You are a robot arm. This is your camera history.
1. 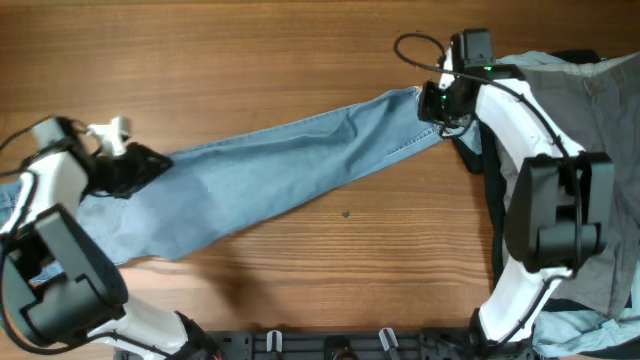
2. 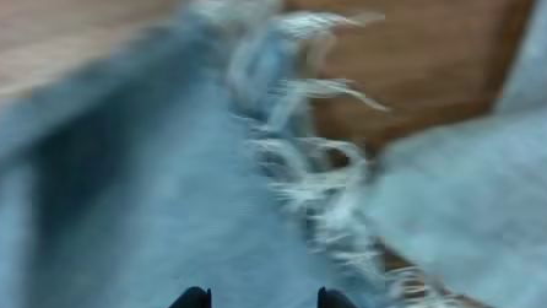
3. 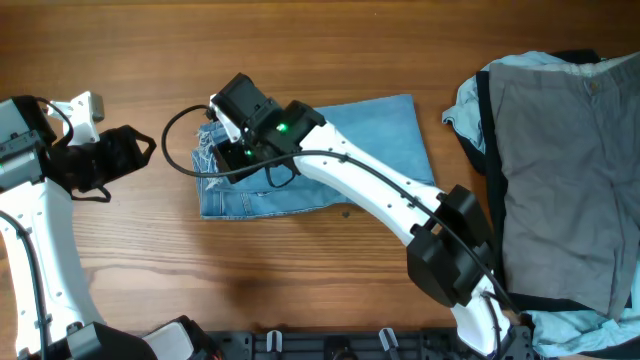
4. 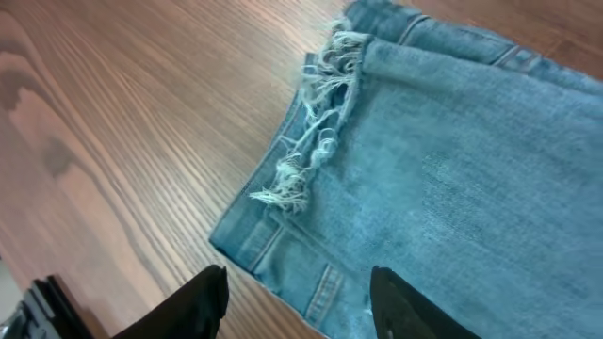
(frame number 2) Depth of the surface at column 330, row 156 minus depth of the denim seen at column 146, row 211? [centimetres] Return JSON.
{"answer_cm": -2.1}
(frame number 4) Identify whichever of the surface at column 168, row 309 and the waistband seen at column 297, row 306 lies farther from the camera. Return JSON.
{"answer": "waistband seen at column 297, row 306"}
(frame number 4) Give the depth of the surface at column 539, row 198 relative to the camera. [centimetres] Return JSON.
{"answer_cm": 17.8}
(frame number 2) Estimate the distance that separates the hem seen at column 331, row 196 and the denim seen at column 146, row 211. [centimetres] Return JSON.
{"answer_cm": 7.3}
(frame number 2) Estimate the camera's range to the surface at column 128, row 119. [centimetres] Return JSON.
{"answer_cm": 14.9}
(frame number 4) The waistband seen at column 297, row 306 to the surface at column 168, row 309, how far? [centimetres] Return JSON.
{"answer_cm": 18.2}
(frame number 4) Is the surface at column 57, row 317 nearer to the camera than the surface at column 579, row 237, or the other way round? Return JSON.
{"answer": "surface at column 579, row 237"}
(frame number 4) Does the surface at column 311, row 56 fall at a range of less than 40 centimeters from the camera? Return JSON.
{"answer": true}
